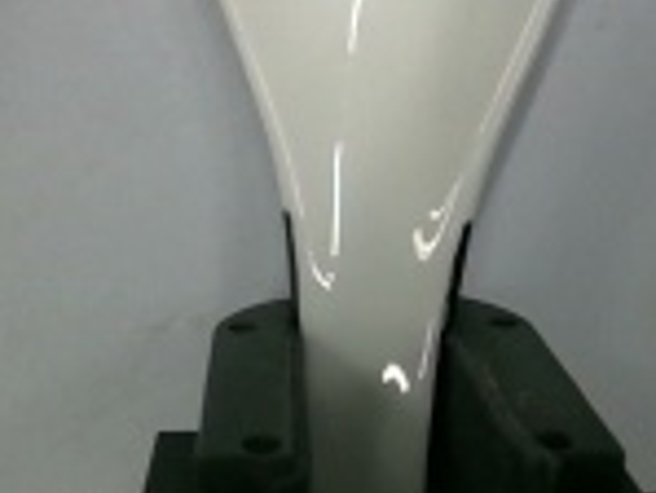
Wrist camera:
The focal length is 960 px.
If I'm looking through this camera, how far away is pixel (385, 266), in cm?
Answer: About 8.8 centimetres.
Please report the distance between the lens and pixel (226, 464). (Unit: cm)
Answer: The camera is 7.1 centimetres from pixel (226, 464).
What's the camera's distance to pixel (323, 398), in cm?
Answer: That's 9.0 centimetres.
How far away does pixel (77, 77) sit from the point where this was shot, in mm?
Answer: I'd estimate 104 millimetres.
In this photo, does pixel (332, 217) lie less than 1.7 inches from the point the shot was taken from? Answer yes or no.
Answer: No.
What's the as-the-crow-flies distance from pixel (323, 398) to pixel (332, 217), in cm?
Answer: I'd say 1.7 centimetres.
